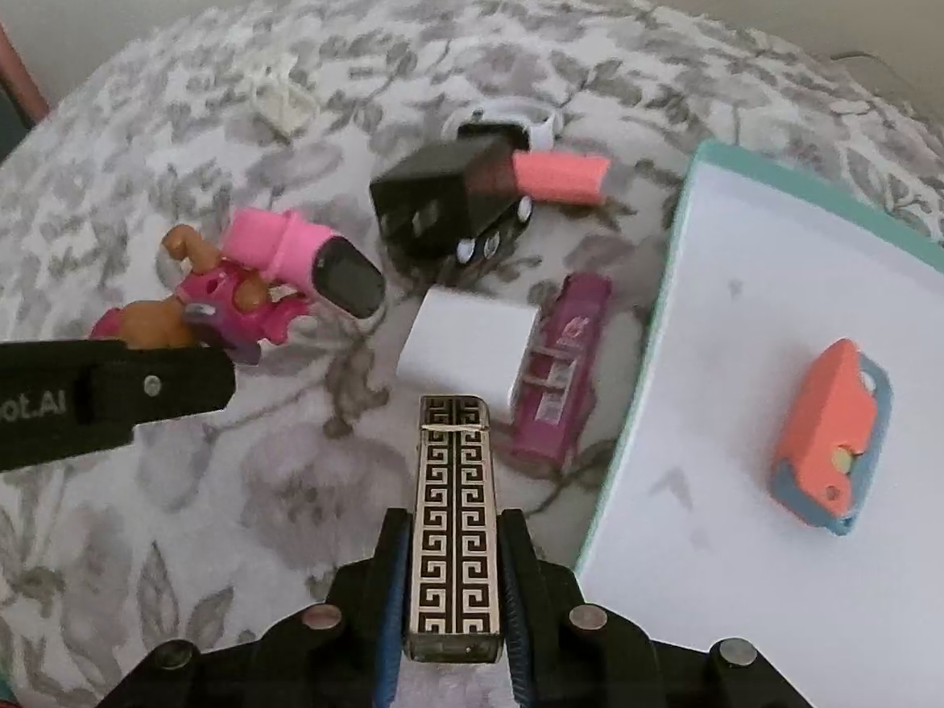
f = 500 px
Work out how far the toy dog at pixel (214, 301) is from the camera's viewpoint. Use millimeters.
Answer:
approx. 132 millimeters
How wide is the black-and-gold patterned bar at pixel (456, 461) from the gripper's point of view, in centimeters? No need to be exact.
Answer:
approx. 2 centimeters
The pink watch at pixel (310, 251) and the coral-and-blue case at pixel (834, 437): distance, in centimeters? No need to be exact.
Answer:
approx. 18 centimeters
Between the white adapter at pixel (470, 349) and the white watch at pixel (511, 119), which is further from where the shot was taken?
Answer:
the white watch
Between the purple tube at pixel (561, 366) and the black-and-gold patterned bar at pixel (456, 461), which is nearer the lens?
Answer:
the black-and-gold patterned bar
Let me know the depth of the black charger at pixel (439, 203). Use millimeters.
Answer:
approx. 162 millimeters
